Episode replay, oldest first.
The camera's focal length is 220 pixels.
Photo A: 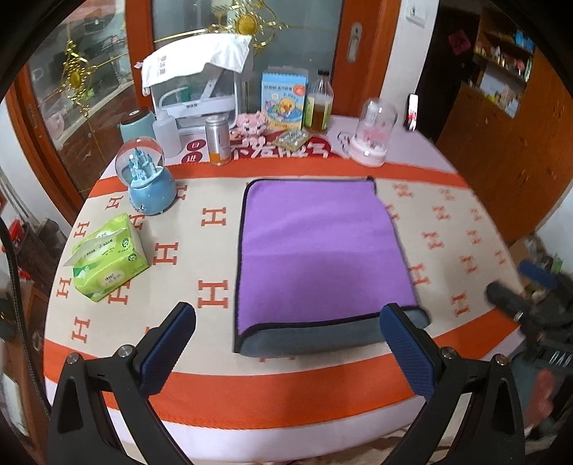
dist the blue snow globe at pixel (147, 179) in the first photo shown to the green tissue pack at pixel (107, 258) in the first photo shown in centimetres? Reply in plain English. Looks like 16.1 centimeters.
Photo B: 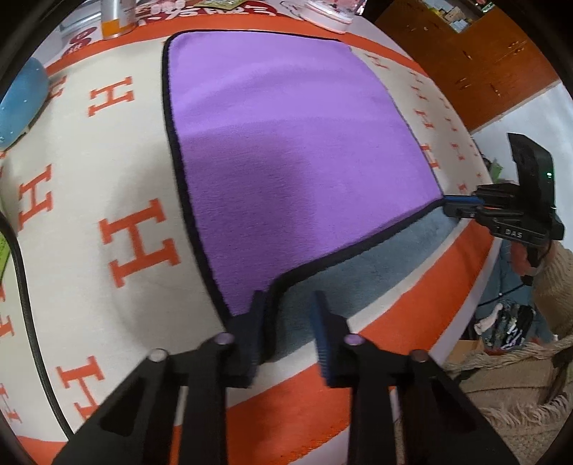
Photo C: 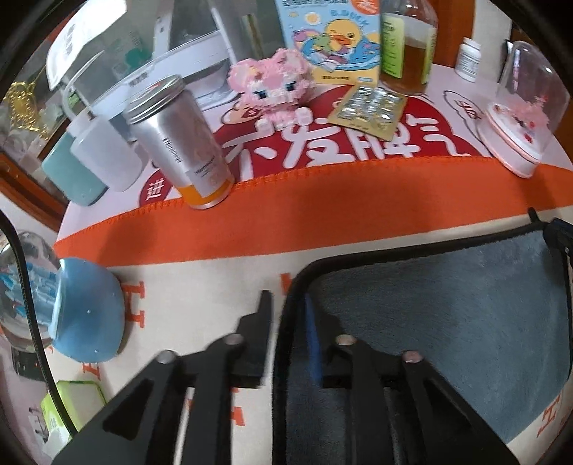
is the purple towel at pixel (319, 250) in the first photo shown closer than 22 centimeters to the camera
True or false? False.
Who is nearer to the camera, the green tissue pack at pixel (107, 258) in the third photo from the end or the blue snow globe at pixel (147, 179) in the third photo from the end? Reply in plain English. The green tissue pack is closer.
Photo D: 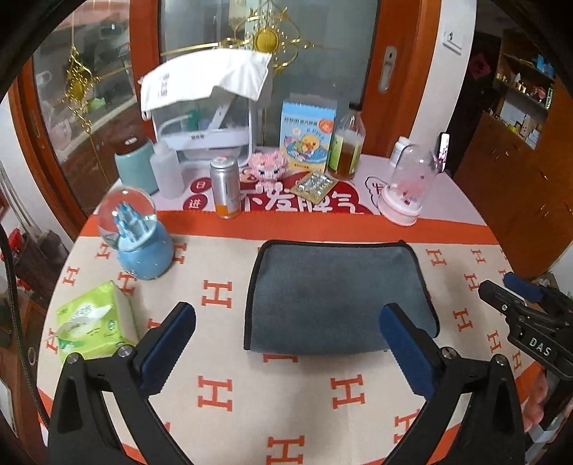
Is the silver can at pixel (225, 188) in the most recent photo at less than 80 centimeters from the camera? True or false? True.
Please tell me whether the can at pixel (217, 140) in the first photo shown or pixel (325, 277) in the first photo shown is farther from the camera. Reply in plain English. The can at pixel (217, 140) in the first photo shown is farther.
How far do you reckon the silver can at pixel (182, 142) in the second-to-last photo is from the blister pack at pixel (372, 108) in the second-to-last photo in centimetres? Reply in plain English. Somewhere around 20.4 centimeters.
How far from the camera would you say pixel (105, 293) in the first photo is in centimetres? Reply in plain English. Its depth is about 27.2 centimeters.
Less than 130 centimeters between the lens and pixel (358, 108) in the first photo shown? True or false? True.
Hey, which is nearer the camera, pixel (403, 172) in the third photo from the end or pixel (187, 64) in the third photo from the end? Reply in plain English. Pixel (187, 64) in the third photo from the end is in front.
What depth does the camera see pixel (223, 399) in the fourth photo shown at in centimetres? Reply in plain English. Pixel (223, 399) in the fourth photo shown sits about 22.1 centimeters away.
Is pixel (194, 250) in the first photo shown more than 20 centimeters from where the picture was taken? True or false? True.
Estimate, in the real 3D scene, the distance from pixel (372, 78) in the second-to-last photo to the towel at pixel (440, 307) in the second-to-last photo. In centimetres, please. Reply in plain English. Around 29.0 centimeters.
